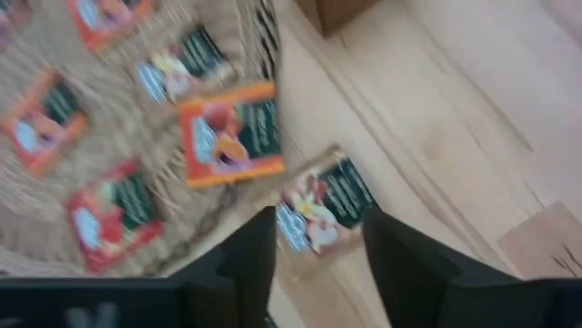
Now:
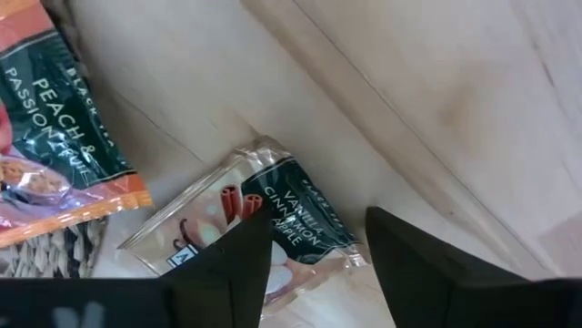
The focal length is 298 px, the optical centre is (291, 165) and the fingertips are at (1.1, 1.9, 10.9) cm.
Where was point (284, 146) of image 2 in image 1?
[345, 151]
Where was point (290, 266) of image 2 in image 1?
[337, 227]
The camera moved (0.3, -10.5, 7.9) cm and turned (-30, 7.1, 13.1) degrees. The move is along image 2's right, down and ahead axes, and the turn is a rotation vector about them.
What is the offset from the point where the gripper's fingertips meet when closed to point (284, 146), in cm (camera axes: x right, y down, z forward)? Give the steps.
In image 1: (345, 151)
Lens distortion: small
Without the rotation = (345, 151) rotated by (30, -7.1, -13.1) degrees = (288, -34)
Shift in y = -34 - 146 = -180 px
Pixels from centre = -34 - 165 = -199 px
Depth = (focal length · move down - pixels from centre · move ahead) / shift = (298 · (-10.5) - (-199) · 7.9) / (-180) = (-3129 - (-1572.1)) / (-180) = -1556.9 / (-180) = 8.6 cm
Right of the camera = (x - centre x) · depth / focal length = (284 - 291) · 8.6 / 298 = -0.2 cm
Down from the camera = (y - centre y) · depth / focal length = (146 - 165) · 8.6 / 298 = -0.5 cm
Offset = (right, down, depth) - fingertips = (-0.2, -0.5, 8.6) - (1.1, 1.9, 10.9) = (-1.3, -2.4, -2.3) cm
Between the fingers? no
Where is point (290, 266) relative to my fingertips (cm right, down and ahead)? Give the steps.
In image 1: (337, 227)
Lens distortion: small
Without the rotation = (337, 227) rotated by (30, -7.1, -13.1) degrees = (295, 60)
Shift in y = 60 - 266 = -206 px
Pixels from centre = 60 - 165 = -105 px
Depth = (focal length · move down - pixels from centre · move ahead) / shift = (298 · (-10.5) - (-105) · 7.9) / (-206) = (-3129 - (-829.5)) / (-206) = -2299.5 / (-206) = 11.2 cm
Right of the camera = (x - centre x) · depth / focal length = (290 - 291) · 11.2 / 298 = 0.0 cm
Down from the camera = (y - centre y) · depth / focal length = (266 - 165) · 11.2 / 298 = 3.8 cm
Offset = (right, down, depth) - fingertips = (0.0, 3.8, 11.2) - (1.1, 1.9, 10.9) = (-1.1, 1.9, 0.3) cm
Between the fingers? no
